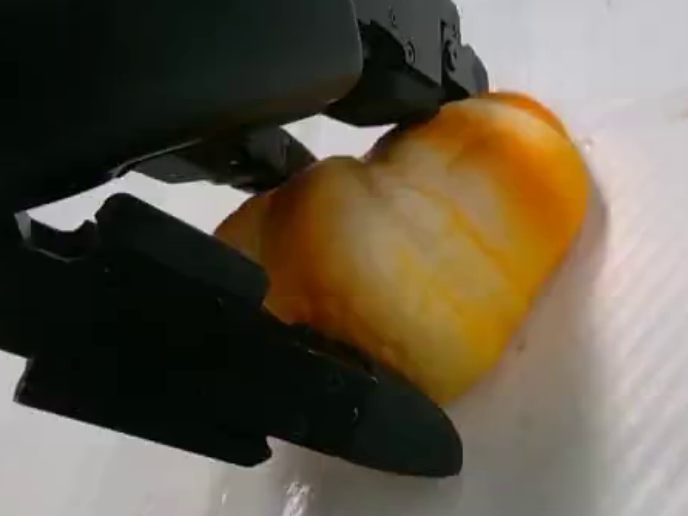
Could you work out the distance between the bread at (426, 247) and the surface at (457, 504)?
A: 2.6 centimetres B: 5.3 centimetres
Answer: B
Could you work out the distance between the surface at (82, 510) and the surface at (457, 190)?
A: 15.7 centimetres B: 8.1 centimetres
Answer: A
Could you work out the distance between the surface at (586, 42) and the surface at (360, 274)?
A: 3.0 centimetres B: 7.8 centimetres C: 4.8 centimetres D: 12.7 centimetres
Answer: D
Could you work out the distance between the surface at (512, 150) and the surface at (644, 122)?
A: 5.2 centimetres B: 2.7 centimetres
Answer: A
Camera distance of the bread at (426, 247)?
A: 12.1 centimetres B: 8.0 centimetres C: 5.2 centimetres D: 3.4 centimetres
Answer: A
